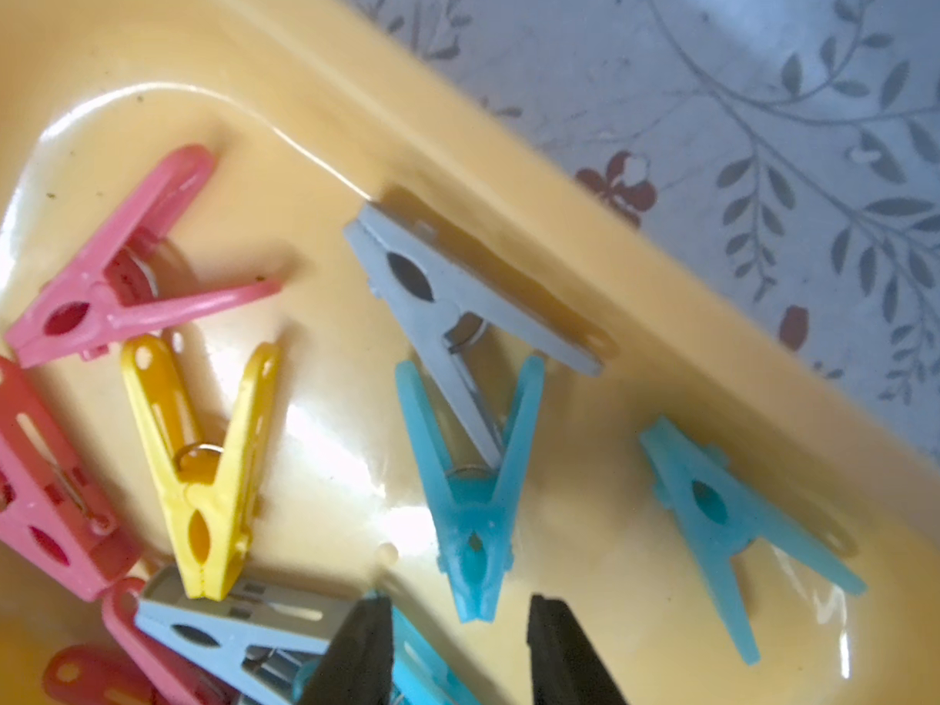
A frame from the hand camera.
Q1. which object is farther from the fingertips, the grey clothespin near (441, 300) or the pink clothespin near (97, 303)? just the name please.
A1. The pink clothespin

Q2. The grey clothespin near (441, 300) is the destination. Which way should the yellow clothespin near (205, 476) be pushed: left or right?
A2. Right

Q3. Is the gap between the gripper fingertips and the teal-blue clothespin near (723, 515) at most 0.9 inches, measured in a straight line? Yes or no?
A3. No

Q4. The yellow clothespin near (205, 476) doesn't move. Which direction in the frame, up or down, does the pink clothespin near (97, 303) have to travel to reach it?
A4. Down

